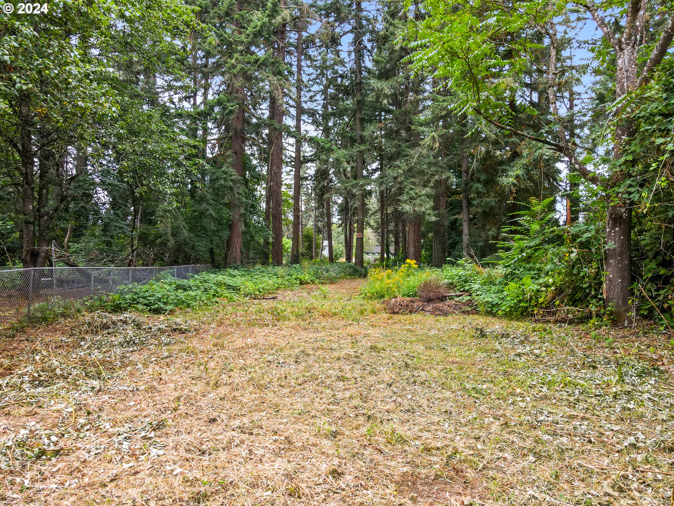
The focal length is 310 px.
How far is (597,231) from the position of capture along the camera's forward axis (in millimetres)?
4855

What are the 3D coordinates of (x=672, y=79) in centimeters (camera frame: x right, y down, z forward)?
(429, -222, 393)

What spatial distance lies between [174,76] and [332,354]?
9826 millimetres

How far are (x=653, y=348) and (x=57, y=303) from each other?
28.8 ft

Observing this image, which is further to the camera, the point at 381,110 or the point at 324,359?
the point at 381,110

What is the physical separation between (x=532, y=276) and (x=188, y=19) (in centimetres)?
972

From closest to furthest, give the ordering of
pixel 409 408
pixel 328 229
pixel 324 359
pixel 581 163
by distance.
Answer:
pixel 409 408
pixel 324 359
pixel 581 163
pixel 328 229

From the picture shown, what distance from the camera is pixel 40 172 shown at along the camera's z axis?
674 cm

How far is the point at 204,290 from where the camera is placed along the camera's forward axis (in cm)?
826

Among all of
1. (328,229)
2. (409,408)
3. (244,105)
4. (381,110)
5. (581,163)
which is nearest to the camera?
(409,408)

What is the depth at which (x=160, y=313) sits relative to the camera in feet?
20.7

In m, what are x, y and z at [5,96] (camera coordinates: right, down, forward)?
(-4.45, -2.10, 4.13)

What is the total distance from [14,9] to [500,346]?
8.14m

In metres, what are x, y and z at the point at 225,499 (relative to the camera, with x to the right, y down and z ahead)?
(-0.63, 1.40, 1.74)

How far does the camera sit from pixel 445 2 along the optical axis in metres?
4.78

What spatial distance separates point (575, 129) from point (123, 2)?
14.9m

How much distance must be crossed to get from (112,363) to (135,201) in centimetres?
791

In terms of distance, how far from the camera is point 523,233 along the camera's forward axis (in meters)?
9.06

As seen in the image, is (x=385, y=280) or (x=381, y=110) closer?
(x=385, y=280)

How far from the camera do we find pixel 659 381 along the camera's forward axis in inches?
116

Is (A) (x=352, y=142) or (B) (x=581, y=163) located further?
(A) (x=352, y=142)

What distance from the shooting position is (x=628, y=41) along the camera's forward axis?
449 centimetres

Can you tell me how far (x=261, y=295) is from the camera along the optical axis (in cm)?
915
